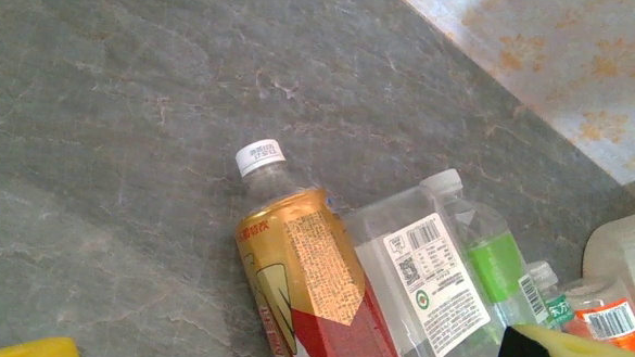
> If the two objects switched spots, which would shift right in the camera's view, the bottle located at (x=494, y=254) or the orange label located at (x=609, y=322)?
the bottle
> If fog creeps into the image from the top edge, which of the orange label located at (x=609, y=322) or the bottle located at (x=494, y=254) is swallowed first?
the bottle
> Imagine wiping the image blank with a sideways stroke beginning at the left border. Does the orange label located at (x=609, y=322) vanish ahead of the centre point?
no
